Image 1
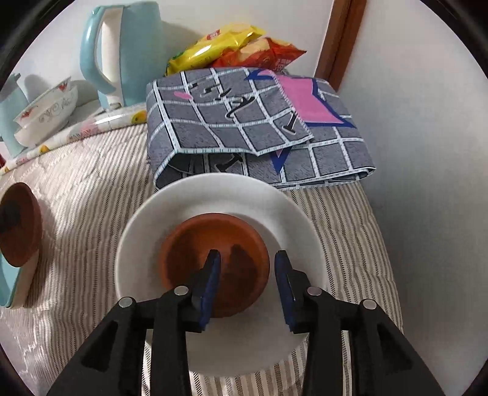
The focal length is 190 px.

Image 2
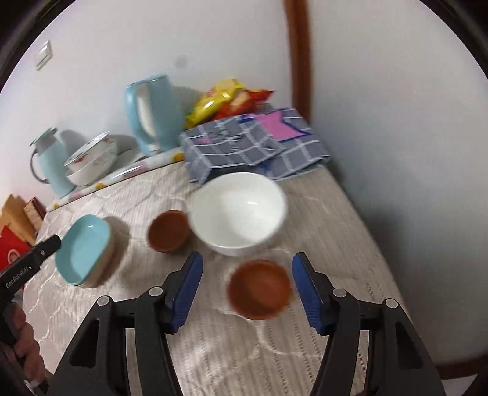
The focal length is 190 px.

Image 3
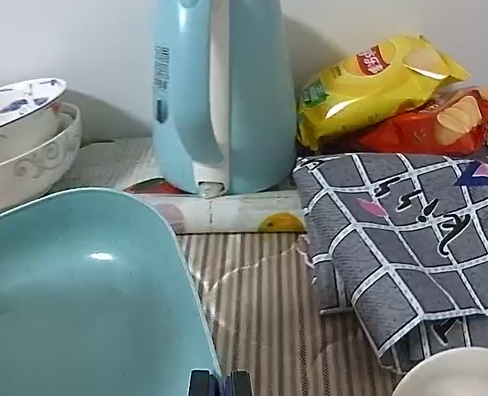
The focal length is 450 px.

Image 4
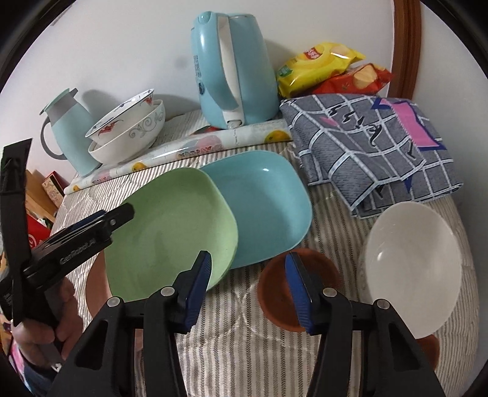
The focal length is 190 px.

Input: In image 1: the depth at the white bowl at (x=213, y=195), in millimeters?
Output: Somewhere near 129 millimetres.
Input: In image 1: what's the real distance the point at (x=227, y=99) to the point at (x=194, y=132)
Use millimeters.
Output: About 87 millimetres, straight-line.
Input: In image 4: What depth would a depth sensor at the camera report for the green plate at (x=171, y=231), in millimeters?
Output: Estimated at 185 millimetres.
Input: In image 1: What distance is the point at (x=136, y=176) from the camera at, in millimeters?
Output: Looks like 189 millimetres.
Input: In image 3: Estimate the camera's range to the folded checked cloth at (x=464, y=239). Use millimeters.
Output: Looks like 330 millimetres.
